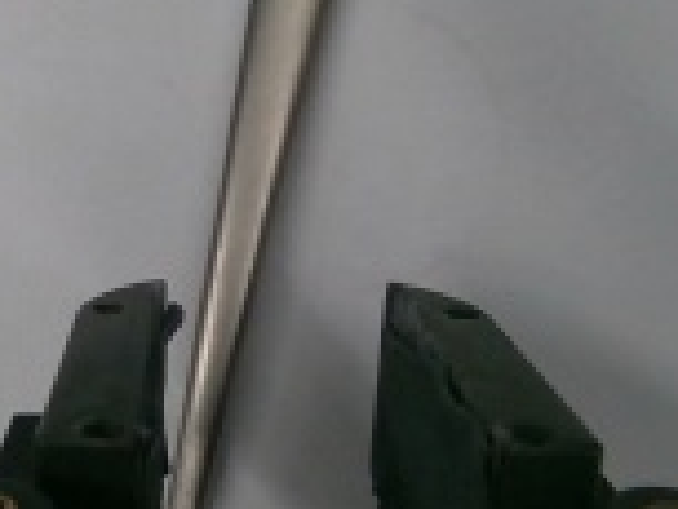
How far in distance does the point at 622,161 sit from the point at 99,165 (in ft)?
0.220

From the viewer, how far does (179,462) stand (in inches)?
4.87

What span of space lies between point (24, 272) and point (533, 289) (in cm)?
6.7

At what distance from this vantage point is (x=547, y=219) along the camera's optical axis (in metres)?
0.127

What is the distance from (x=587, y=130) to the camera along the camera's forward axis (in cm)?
12.8

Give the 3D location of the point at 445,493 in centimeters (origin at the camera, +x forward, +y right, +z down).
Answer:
(7.9, 0.8, 1.9)

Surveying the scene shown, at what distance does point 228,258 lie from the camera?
126mm

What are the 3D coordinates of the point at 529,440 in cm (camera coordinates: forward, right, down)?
(7.5, 1.4, 1.4)

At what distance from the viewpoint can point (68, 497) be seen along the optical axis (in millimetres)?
70

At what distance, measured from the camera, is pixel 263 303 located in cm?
12.7

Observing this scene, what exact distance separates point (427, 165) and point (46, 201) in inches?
2.00

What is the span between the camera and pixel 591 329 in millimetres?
126

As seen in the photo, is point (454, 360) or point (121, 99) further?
point (121, 99)

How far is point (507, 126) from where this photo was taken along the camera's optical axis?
128 mm

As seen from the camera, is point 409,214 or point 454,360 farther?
point 409,214

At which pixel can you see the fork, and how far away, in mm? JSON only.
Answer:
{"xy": [281, 42], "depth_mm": 129}

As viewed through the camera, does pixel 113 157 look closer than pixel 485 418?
No
